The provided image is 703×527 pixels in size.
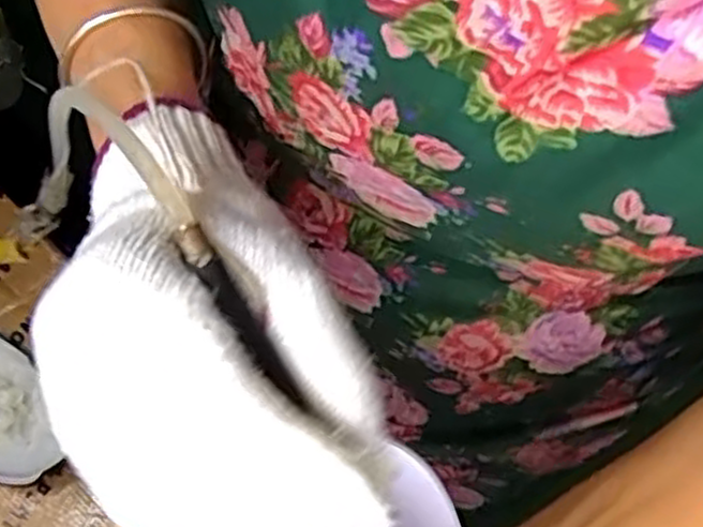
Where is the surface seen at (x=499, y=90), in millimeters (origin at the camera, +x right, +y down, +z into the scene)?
(35, -43, 222)

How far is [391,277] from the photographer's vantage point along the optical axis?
386 millimetres

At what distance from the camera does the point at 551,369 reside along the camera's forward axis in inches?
16.31

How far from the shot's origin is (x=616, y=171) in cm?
23.6

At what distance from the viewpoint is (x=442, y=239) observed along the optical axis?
0.312 m

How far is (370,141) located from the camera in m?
0.274

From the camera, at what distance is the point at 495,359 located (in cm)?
41.0

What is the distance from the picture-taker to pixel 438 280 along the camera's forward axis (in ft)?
1.258

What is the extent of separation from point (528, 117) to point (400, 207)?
0.082m

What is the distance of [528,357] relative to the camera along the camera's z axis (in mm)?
407

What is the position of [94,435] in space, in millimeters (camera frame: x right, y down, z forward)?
(-72, 49, 215)

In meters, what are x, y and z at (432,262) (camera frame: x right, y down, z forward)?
(0.034, 0.001, 0.380)

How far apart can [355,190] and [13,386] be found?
36.7cm

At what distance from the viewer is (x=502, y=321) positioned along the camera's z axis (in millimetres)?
398
